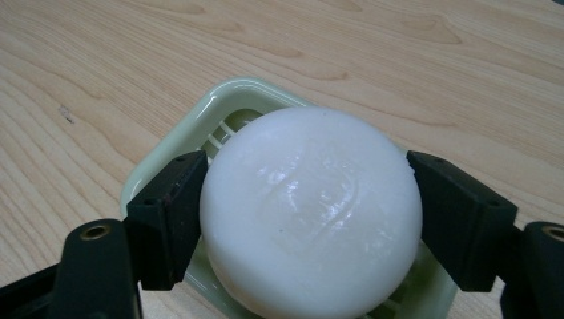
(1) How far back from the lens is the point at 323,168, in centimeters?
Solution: 7.8
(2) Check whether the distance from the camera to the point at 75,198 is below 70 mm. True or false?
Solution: false
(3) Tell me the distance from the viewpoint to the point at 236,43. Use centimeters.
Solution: 19.3
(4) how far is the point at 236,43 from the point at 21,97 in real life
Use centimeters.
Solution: 14.1
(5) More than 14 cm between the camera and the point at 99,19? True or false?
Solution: true
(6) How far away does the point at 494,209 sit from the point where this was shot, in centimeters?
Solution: 6.6
